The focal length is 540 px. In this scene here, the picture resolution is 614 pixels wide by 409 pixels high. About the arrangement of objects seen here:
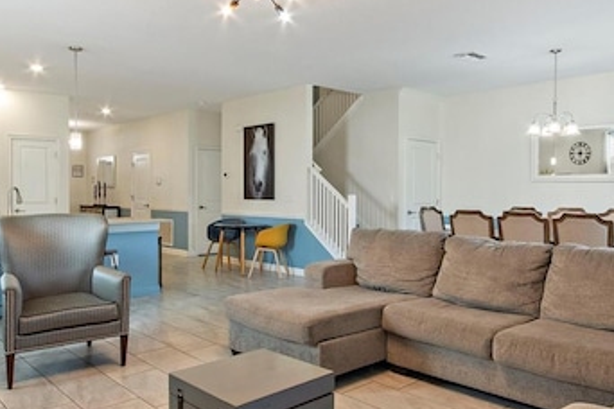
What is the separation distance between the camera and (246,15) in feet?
14.6

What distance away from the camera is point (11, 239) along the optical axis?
389 centimetres

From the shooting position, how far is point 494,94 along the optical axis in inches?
301

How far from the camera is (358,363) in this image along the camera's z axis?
11.4ft

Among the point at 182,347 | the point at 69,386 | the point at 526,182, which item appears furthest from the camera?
the point at 526,182

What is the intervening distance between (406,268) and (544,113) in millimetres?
4397

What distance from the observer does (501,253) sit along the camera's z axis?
3485mm

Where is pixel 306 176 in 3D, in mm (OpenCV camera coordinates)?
(-5, -407, 7580)

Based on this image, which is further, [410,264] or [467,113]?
[467,113]

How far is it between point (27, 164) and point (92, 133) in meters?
4.96

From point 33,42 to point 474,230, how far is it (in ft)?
15.1

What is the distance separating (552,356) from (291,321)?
1.47 m

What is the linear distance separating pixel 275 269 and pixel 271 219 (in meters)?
0.78

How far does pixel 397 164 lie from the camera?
7.63 meters

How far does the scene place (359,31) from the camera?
4.85 metres

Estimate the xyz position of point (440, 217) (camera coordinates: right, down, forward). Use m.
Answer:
(1.49, 0.14, 5.94)

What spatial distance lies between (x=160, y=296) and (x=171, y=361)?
2.32 metres

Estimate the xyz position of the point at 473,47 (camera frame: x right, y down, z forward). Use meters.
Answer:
(1.71, -1.62, 5.39)

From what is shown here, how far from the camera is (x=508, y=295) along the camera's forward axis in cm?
334

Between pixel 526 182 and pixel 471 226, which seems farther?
pixel 526 182

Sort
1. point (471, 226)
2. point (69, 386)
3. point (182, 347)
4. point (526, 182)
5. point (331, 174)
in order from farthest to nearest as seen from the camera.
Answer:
point (331, 174)
point (526, 182)
point (471, 226)
point (182, 347)
point (69, 386)

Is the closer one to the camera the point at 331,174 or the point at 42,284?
the point at 42,284

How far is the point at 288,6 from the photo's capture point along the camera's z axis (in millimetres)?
4188
